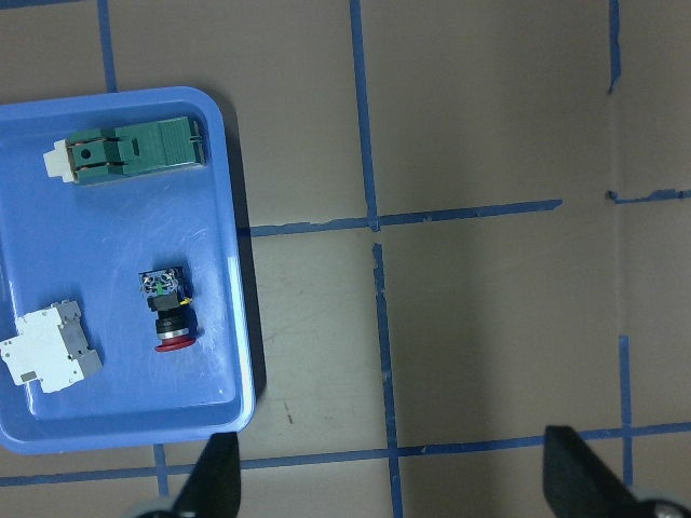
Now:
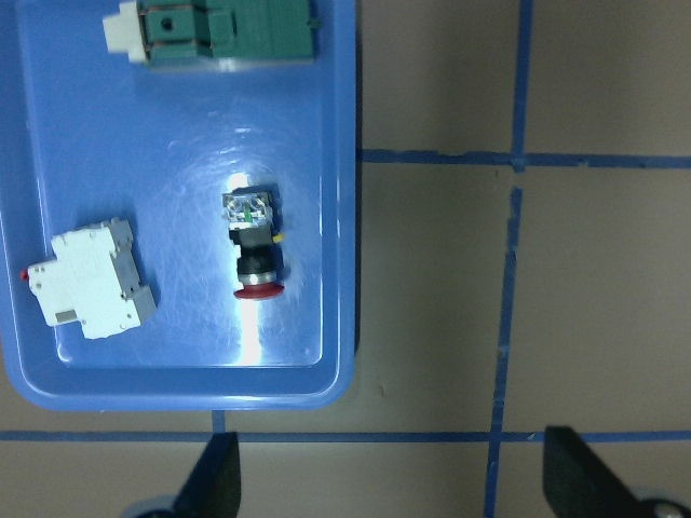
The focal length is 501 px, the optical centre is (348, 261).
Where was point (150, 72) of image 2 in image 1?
[86, 187]
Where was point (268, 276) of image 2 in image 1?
[181, 333]
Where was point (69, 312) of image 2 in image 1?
[31, 373]
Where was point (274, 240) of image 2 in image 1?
[182, 304]
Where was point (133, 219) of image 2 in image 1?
[80, 299]
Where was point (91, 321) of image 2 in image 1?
[47, 378]
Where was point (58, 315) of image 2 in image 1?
[23, 376]
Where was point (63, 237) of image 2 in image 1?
[23, 318]
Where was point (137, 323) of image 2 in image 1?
[81, 377]
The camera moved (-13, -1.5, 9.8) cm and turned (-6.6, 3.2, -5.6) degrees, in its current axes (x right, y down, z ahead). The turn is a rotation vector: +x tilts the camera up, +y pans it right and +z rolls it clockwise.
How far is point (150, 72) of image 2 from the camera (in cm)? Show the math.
Same point in image 1: (86, 187)
Lens distortion: small
With the camera's turn undone = (86, 187) rotated by (6.6, -3.2, 5.6) degrees = (53, 95)
Shift in x = 53 - 150 = -97 px
Pixels from centre = 53 - 348 = -295 px
Depth = (focal length × move right - pixels from centre × move ahead) / shift = (501 × (-13) - (-295) × 9.8) / (-97) = (-6513 - (-2891)) / (-97) = -3622 / (-97) = 37.3 cm
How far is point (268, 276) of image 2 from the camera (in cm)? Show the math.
Same point in image 1: (181, 333)
Lens distortion: small
With the camera's turn undone = (181, 333) rotated by (6.6, -3.2, 5.6) degrees = (147, 258)
Shift in x = 147 - 268 = -121 px
Pixels from centre = 147 - 348 = -201 px
Depth = (focal length × move right - pixels from centre × move ahead) / shift = (501 × (-13) - (-201) × 9.8) / (-121) = (-6513 - (-1969.8)) / (-121) = -4543.2 / (-121) = 37.5 cm
